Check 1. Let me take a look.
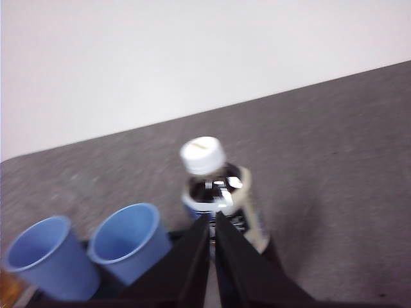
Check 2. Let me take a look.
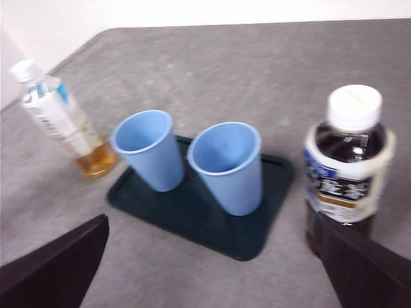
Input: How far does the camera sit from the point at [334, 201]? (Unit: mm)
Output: 238 mm.
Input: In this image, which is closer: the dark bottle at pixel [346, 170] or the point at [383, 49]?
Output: The dark bottle at pixel [346, 170].
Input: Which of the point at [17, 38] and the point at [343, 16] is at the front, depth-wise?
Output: The point at [343, 16].
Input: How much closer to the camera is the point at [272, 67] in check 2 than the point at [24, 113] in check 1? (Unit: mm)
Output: 263 mm.
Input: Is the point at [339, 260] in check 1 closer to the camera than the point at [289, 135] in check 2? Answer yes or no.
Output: Yes.
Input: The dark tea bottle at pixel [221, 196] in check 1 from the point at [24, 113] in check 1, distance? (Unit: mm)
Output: 864 mm.
